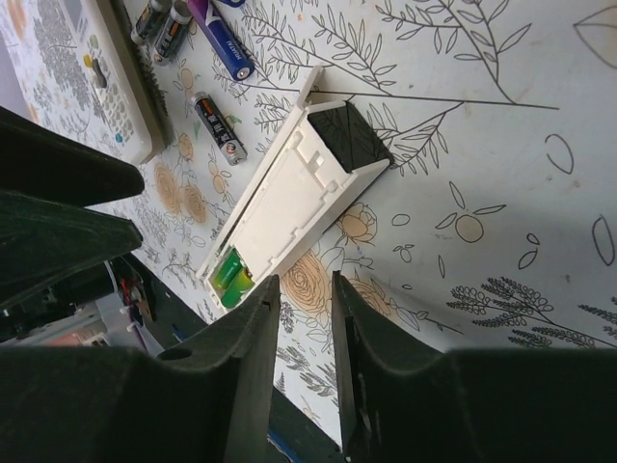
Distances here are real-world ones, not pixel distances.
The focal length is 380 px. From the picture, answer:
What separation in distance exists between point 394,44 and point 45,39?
0.420m

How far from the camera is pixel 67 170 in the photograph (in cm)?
16.2

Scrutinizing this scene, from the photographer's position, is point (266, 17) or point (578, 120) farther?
point (266, 17)

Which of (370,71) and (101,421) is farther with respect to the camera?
(370,71)

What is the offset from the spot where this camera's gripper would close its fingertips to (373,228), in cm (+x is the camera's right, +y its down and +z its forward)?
(2.7, -2.2, 0.0)

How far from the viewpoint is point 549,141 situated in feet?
0.314

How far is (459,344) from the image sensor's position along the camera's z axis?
13.8 cm

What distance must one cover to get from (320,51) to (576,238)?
10.3cm

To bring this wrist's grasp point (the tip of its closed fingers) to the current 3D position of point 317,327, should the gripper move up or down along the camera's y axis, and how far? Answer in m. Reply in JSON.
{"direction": "down", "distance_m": 0.030}

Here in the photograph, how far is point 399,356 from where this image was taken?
0.073 meters

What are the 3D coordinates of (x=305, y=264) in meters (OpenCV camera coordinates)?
(-0.002, 0.015, 0.191)

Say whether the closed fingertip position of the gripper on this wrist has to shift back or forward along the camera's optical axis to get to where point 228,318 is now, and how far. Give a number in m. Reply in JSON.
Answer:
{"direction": "back", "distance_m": 0.050}

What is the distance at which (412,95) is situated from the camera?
0.388ft

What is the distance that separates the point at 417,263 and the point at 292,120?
68mm

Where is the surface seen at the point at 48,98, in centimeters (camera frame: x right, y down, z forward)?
(-31.9, -16.8, 45.9)

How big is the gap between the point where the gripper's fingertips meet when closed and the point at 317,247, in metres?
0.033

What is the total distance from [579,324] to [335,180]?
8.2cm

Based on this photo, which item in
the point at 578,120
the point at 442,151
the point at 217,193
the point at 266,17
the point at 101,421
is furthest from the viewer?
the point at 217,193

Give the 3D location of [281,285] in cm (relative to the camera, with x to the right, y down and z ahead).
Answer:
(-1.5, 2.8, 21.3)

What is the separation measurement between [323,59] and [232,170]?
0.090m

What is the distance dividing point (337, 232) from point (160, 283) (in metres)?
0.278

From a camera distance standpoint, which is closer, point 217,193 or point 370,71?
point 370,71

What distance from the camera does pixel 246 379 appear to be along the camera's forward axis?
0.232ft

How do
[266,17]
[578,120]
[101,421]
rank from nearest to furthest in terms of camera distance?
[101,421] < [578,120] < [266,17]

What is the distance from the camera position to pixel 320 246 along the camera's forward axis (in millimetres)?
177

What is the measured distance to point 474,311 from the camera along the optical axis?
0.422 ft

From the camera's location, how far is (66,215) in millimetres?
135
